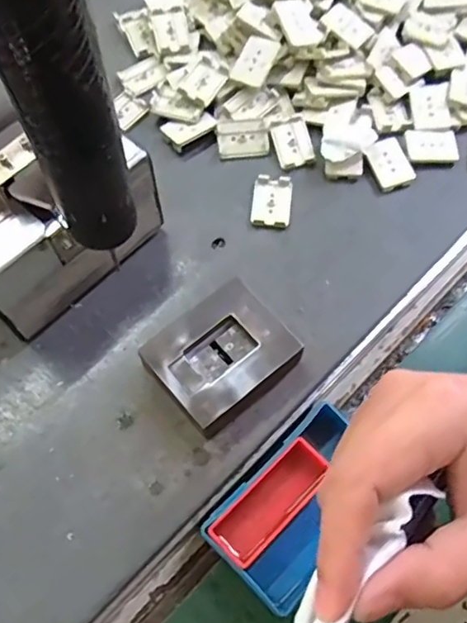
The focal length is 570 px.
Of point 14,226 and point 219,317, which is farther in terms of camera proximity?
point 219,317

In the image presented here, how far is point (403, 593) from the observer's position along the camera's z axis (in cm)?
17.4

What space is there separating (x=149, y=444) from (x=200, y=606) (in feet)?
0.346

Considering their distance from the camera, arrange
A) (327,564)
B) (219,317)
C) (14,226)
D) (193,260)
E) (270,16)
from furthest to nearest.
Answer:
(270,16)
(193,260)
(219,317)
(14,226)
(327,564)

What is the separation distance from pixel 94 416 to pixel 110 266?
0.328ft

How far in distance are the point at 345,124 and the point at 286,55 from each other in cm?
7.0

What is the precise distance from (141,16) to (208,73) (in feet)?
0.291

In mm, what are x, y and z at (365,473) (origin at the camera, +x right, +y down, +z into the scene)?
(42, 51, 177)

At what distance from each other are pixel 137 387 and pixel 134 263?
9.1cm

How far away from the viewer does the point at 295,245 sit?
1.349 feet

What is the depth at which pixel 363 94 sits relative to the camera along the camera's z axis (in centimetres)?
44.7

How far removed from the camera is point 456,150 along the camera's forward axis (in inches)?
17.08

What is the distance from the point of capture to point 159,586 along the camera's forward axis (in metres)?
0.342

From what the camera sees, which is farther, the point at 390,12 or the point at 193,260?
the point at 390,12

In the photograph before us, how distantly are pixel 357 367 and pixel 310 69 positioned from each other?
230mm

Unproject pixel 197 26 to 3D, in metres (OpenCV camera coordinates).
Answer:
(-0.029, -0.228, 0.481)

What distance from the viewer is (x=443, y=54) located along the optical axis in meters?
0.464

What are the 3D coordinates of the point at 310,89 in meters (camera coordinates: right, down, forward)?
(0.058, -0.166, 0.445)

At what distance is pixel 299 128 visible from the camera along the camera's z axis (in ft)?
1.447

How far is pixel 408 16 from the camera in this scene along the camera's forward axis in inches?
18.51

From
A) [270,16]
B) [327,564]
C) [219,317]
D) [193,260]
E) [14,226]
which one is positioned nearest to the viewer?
[327,564]

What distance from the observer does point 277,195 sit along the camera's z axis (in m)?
0.423

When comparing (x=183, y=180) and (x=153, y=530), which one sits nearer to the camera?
(x=153, y=530)
